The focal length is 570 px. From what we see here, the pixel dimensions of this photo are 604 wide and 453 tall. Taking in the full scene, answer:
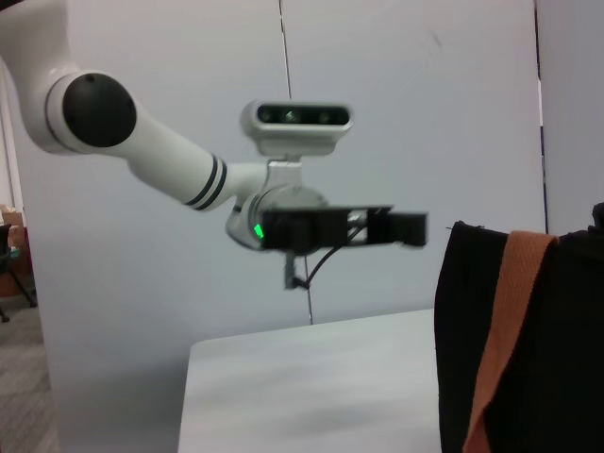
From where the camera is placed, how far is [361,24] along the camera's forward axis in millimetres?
863

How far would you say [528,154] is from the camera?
93.5 centimetres

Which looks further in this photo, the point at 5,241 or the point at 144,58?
the point at 5,241

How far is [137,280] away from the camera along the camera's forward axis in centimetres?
85.3

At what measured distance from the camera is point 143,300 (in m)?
0.858

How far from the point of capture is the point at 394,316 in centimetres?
89.4

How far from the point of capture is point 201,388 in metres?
0.667

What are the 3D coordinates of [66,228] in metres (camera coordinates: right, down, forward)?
(-0.347, 0.001, 0.828)

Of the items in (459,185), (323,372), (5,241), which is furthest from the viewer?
(5,241)

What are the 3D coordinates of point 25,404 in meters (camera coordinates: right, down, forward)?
(-1.342, 0.840, 2.742)

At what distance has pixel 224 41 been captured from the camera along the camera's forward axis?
83.2 centimetres

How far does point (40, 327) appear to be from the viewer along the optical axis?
13.437 ft

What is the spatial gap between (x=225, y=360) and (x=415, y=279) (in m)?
0.347

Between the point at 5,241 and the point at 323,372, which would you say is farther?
the point at 5,241

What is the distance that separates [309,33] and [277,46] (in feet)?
0.166

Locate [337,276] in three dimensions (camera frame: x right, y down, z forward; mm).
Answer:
(46, 77, 906)

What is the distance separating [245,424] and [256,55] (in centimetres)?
52.7

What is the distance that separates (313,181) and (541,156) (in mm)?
379

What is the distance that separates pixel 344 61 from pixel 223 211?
0.292 metres

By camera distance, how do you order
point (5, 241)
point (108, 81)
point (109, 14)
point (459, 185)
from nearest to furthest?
point (108, 81) → point (109, 14) → point (459, 185) → point (5, 241)

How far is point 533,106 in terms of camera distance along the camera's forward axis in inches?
36.48

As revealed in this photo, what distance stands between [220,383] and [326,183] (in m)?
0.353
